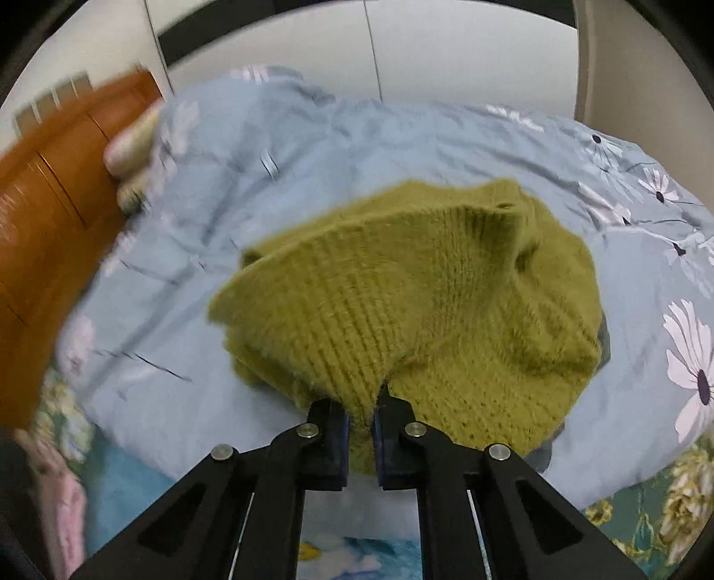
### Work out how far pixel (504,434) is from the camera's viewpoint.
137 mm

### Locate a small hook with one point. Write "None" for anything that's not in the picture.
None

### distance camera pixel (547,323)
163 mm

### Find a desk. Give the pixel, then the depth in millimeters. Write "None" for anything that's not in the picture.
None

